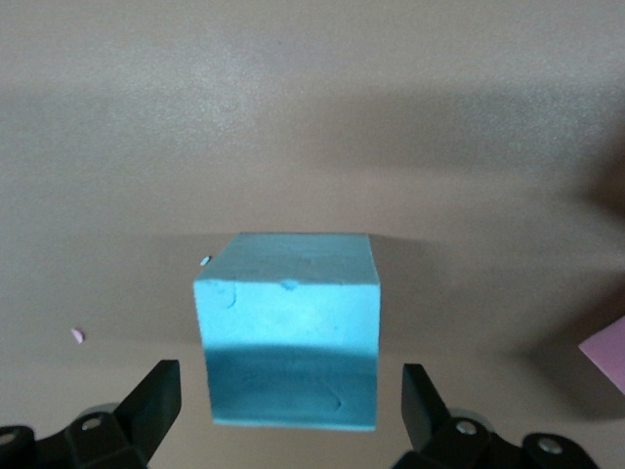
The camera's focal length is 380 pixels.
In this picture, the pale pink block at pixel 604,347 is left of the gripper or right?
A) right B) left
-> A) right
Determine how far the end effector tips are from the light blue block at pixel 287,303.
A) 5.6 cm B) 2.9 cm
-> A) 5.6 cm
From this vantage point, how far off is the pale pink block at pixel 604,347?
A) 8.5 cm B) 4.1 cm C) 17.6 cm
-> C) 17.6 cm
